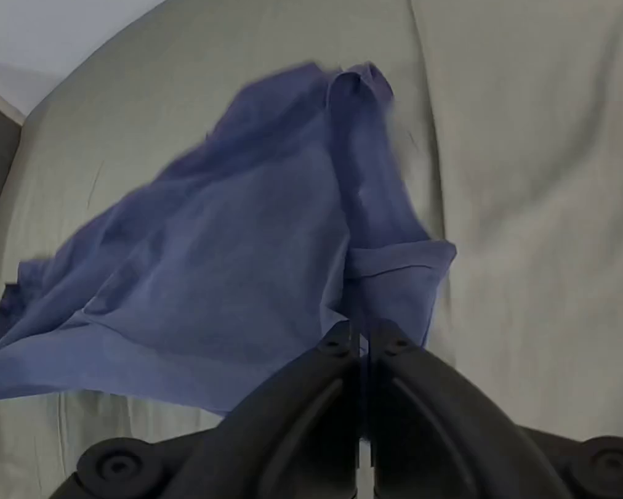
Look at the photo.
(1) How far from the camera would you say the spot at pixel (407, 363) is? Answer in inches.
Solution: 3.3 in
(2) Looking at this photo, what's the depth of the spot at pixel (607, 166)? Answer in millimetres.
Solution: 213 mm
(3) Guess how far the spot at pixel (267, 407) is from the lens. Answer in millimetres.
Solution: 73 mm
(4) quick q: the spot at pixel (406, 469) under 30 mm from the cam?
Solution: no
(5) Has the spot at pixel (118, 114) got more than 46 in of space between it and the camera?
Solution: no
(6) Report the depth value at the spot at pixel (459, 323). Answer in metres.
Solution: 0.237 m
